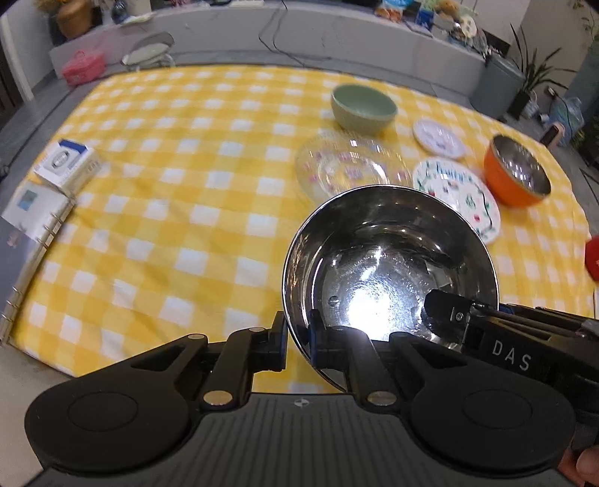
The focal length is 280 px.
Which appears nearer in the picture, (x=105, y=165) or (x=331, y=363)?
(x=331, y=363)

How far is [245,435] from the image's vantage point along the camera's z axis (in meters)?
0.048

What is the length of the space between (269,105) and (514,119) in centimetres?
195.9

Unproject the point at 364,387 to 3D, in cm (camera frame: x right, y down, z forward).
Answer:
(1.6, 3.5, 6.4)

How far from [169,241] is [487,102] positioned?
182.0cm

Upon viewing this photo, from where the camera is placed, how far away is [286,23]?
1168 millimetres

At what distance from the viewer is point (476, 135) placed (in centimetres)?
44.1

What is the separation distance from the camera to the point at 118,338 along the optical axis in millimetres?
214

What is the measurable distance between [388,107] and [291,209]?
0.222 meters

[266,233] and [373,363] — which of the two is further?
[266,233]

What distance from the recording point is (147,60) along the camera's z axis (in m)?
0.962

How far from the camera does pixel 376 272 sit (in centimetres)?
17.8

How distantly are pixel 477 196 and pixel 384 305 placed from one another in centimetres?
28.8

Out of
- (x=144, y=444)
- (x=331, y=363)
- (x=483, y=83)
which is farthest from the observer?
(x=483, y=83)

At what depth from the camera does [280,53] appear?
4.391ft

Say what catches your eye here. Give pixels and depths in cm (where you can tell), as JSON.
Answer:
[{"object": "steel bowl", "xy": [373, 262], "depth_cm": 17.9}, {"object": "ring binder", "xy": [26, 231]}, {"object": "yellow checked tablecloth", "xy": [187, 187], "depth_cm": 30.5}]

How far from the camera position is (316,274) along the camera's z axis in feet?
0.547

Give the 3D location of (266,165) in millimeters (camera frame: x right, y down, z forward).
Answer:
(-41, -103, 332)
